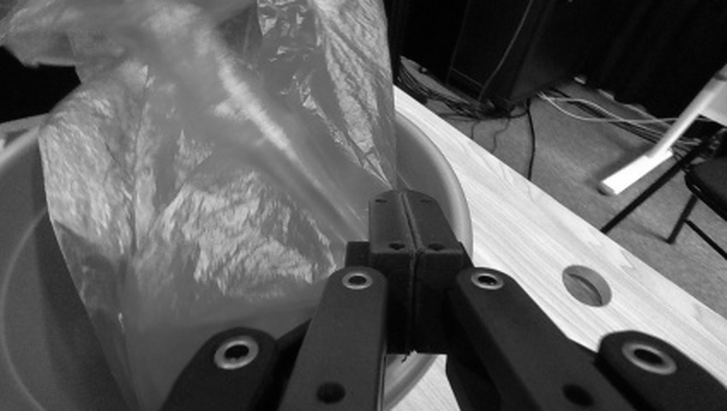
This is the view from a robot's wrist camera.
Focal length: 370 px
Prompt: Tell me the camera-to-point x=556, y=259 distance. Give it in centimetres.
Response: About 40.7 cm.

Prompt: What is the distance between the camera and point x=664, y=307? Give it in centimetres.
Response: About 37.8 cm.

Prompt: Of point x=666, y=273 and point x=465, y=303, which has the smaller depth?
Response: Point x=465, y=303.

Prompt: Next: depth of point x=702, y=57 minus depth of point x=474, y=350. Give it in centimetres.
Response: About 148.1 cm.

